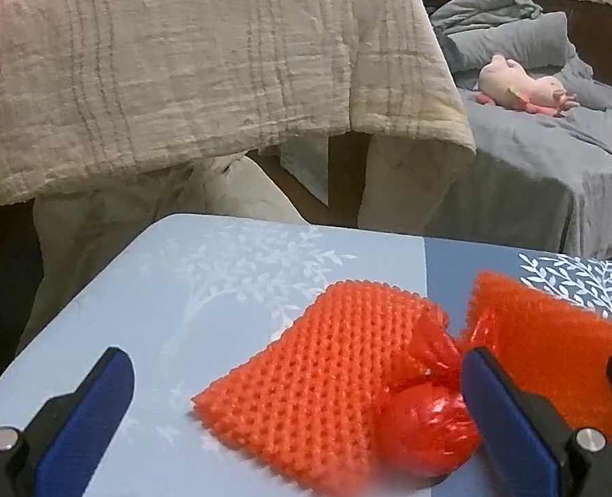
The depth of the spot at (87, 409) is 0.08 metres.
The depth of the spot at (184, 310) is 0.31 metres.
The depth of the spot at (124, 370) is 0.11 metres.
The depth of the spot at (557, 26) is 1.27 metres.
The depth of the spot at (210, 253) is 0.37 metres.
